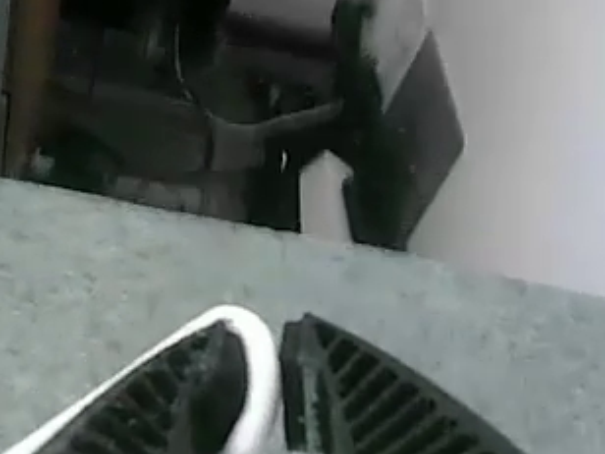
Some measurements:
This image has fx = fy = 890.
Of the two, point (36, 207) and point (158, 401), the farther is point (36, 207).
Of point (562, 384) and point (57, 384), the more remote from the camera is point (562, 384).
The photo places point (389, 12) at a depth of 149.9 centimetres.
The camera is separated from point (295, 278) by 47.3 centimetres.
